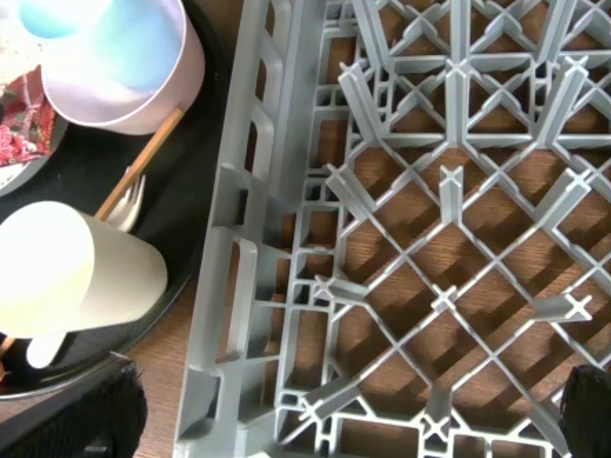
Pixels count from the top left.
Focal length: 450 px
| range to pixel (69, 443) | 8 centimeters. |
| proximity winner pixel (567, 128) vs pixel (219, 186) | Pixel (219, 186). |
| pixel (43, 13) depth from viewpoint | 29 centimeters. |
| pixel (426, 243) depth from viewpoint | 28 centimeters. |
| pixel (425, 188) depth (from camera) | 27 centimeters. |
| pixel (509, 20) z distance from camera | 27 centimeters. |
